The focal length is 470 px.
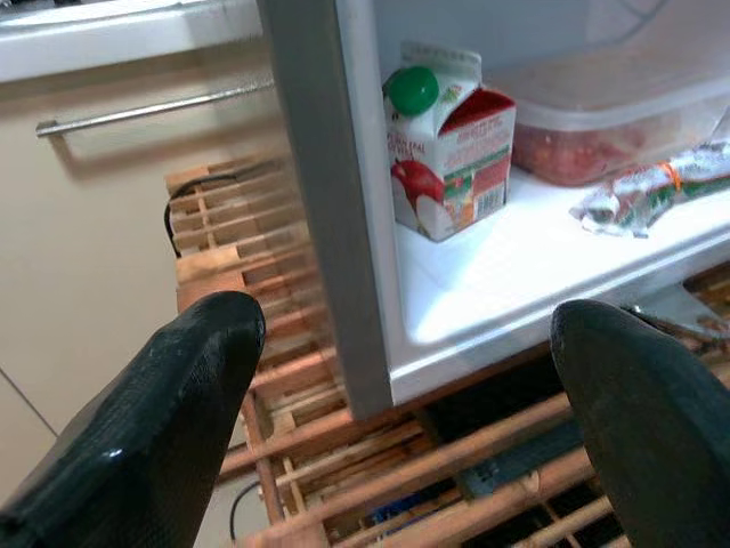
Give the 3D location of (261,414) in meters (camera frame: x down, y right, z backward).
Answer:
(0.077, -0.059, -0.254)

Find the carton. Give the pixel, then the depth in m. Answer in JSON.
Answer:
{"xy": [447, 160], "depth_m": 0.271}

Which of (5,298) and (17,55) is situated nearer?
(17,55)

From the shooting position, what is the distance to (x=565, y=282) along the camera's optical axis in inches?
10.38

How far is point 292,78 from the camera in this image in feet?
0.474

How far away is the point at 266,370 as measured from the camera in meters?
0.283

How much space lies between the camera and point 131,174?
1.753 feet

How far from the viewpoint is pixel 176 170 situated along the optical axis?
0.549m

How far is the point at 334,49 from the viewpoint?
14.4 cm

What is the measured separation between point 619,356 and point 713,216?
0.297 meters

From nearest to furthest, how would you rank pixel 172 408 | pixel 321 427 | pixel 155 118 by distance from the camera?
pixel 172 408 → pixel 321 427 → pixel 155 118

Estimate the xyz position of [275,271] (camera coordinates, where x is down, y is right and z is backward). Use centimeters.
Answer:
(-0.3, -7.2, -36.1)

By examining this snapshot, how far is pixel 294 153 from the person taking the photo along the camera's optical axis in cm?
15.9

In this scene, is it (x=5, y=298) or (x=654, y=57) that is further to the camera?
(x=5, y=298)

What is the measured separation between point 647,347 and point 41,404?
0.795 metres

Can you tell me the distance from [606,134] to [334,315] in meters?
0.239

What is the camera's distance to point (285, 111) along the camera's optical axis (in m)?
0.150

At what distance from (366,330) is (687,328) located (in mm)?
206
